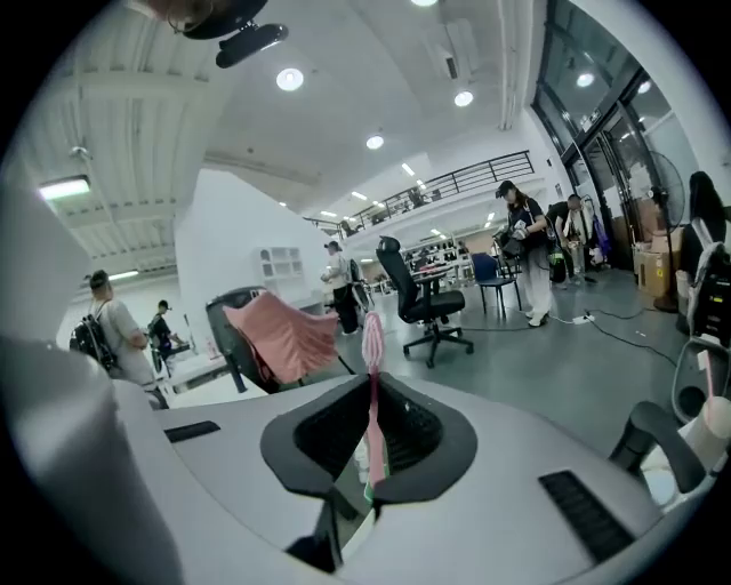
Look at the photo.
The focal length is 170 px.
[request] How far into the scene is the spot at (216, 269), counting from the camera? (Unit: feet)
[reply] Close to 6.7 feet.
[request] What is the true 3D distance from the spot at (318, 288) to the spot at (484, 206)? (Unit: feet)
[reply] ~17.8 feet
[request] is the spot at (505, 350) more distant from the lens than the spot at (318, 288)
[reply] nope
[request] How far off is the spot at (484, 206) from whoever took this picture? (Unit: feet)
[reply] I'd estimate 14.9 feet.
[request] Is the spot at (266, 235) or the spot at (295, 166) the nearer one?
[reply] the spot at (266, 235)
[request] What's the range from the camera to the spot at (250, 167)? (Unit: feet)
[reply] Estimated at 14.4 feet.
